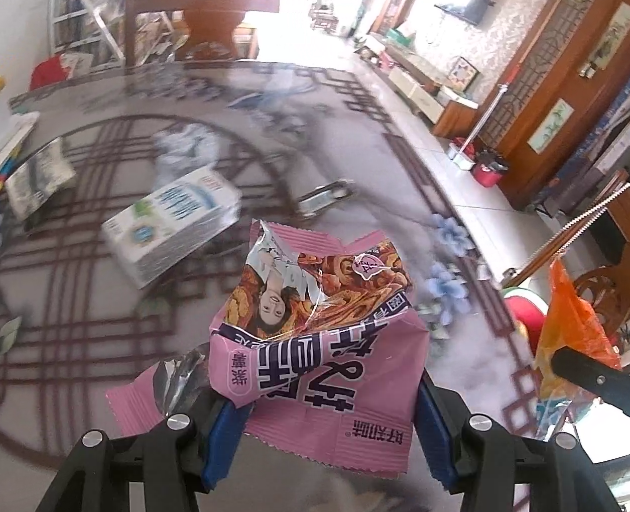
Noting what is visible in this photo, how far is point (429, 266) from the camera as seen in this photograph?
0.317 metres

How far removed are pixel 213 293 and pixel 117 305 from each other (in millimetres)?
83

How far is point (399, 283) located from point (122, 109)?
47.8 cm

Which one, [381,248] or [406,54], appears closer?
[381,248]

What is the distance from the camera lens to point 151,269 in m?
0.218

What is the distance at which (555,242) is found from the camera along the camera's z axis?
55.5 cm

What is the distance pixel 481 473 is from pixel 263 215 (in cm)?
27.9

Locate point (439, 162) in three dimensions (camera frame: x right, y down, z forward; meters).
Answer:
(0.892, -0.697, 2.051)

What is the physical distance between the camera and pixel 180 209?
0.231 metres

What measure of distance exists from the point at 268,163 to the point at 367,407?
1.022 ft

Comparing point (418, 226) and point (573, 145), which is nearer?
point (418, 226)

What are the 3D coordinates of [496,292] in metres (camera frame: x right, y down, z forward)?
(0.217, 0.040, 0.322)

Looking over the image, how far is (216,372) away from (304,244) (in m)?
0.060

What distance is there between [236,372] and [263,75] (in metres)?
0.574

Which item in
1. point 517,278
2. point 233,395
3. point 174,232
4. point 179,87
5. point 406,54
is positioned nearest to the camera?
point 233,395

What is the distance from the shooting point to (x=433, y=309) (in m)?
0.283

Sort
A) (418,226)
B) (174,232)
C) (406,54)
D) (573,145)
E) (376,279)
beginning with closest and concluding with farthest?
(376,279) < (174,232) < (418,226) < (573,145) < (406,54)

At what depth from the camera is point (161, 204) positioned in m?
0.229

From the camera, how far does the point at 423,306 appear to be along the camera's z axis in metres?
0.282

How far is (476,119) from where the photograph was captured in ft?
7.085

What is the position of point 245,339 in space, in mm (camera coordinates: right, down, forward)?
(-23, 27, 96)

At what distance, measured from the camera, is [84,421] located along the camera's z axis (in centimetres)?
14.9

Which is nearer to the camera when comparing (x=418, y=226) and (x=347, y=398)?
(x=347, y=398)
